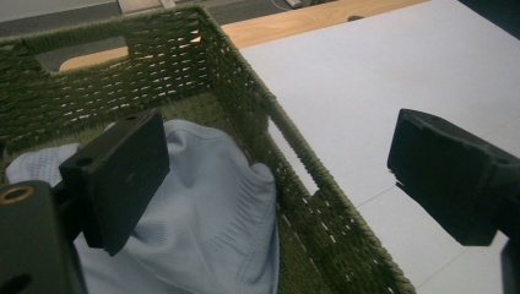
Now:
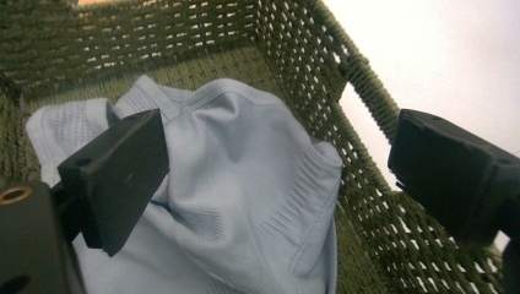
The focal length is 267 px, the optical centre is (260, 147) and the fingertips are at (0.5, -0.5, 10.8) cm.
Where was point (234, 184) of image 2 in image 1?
[186, 205]
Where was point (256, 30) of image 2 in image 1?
[210, 79]
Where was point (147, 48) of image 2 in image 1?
[116, 101]
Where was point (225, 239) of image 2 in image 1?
[168, 245]
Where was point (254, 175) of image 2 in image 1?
[205, 198]
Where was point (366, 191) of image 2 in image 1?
[297, 202]
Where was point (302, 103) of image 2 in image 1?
[247, 135]
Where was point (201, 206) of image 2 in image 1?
[151, 221]
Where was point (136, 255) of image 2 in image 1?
[100, 272]
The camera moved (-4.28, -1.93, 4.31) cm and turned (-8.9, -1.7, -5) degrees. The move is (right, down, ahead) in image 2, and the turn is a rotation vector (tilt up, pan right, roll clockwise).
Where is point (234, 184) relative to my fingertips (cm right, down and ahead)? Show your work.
In image 1: (186, 205)
Lens distortion: small
Corrected for the turn = (186, 205) rotated by (8.9, 1.7, 5) degrees = (193, 156)
Parallax in x = 193 - 234 = -41 px
Pixels from centre = 193 - 260 = -67 px
Depth = (focal length · move right - pixels from centre · move ahead) / parallax = (267 · (-4.28) - (-67) · 4.31) / (-41) = (-1142.76 - (-288.77)) / (-41) = -853.99 / (-41) = 20.8 cm
Right of the camera = (x - centre x) · depth / focal length = (234 - 260) · 20.8 / 267 = -2.0 cm
Down from the camera = (y - centre y) · depth / focal length = (184 - 147) · 20.8 / 267 = 2.9 cm
From the fingertips = (right, down, depth) - fingertips = (-2.0, 2.9, 20.8) - (0.5, -0.5, 10.8) = (-2.5, 3.4, 10.0) cm
Between the fingers? no
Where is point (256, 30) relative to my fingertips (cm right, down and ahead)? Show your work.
In image 1: (210, 79)
Lens distortion: small
Corrected for the turn = (210, 79) rotated by (8.9, 1.7, 5) degrees = (224, 29)
Parallax in x = 224 - 256 = -32 px
Pixels from centre = 224 - 260 = -36 px
Depth = (focal length · move right - pixels from centre · move ahead) / parallax = (267 · (-4.28) - (-36) · 4.31) / (-32) = (-1142.76 - (-155.16)) / (-32) = -987.6 / (-32) = 30.9 cm
Right of the camera = (x - centre x) · depth / focal length = (256 - 260) · 30.9 / 267 = -0.5 cm
Down from the camera = (y - centre y) · depth / focal length = (30 - 147) · 30.9 / 267 = -13.5 cm
From the fingertips = (right, down, depth) - fingertips = (-0.5, -13.5, 30.9) - (0.5, -0.5, 10.8) = (-1.0, -13.0, 20.1) cm
Between the fingers? no
